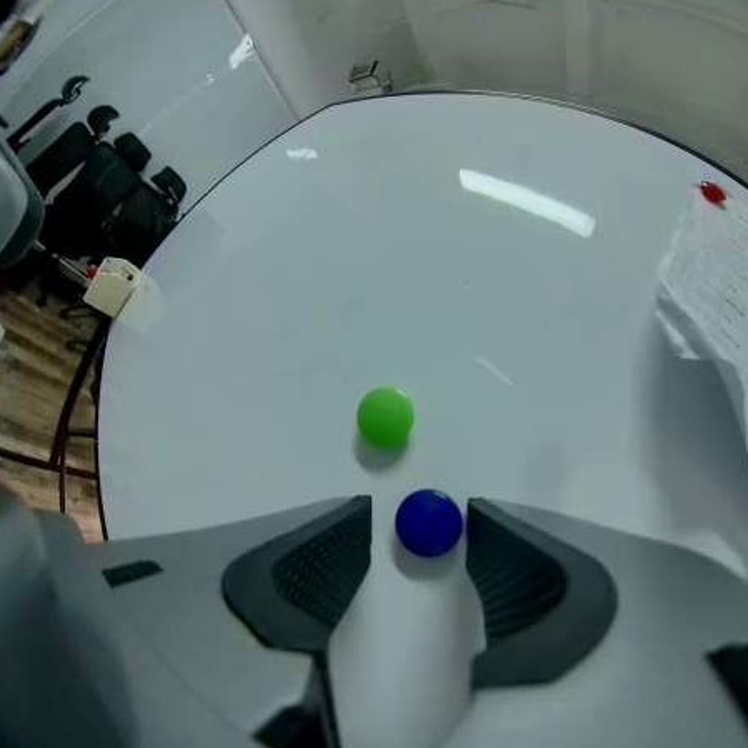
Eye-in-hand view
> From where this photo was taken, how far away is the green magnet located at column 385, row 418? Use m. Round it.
roughly 0.12 meters
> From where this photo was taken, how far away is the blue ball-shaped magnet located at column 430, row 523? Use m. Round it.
roughly 0.09 meters
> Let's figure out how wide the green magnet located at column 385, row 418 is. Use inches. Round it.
roughly 1 inch
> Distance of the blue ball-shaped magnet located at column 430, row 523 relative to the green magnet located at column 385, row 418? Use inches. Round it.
roughly 2 inches
